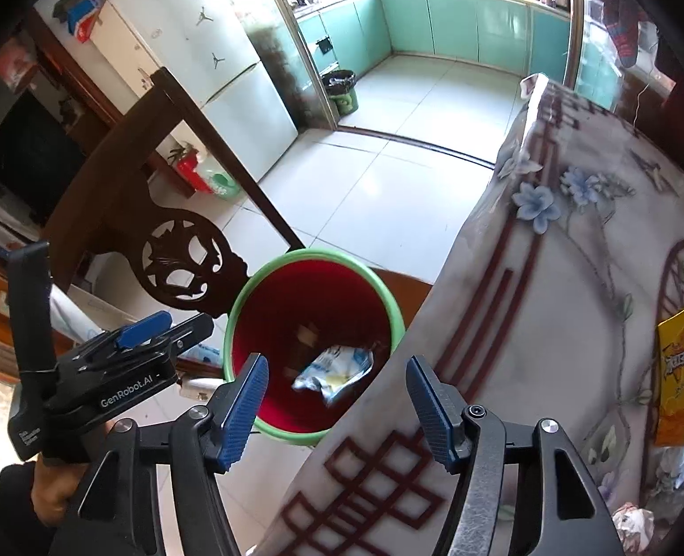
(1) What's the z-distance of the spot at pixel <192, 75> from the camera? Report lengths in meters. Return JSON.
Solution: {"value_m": 0.848}
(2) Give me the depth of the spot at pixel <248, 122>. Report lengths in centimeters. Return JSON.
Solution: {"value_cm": 125.8}
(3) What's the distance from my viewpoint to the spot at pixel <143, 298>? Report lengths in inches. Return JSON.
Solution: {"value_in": 56.5}
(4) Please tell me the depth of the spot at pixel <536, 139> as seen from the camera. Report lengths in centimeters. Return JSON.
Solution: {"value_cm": 26.0}
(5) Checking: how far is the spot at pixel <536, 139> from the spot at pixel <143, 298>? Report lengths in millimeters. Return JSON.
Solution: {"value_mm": 1976}
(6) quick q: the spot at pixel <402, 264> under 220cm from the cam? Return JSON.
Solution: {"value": true}
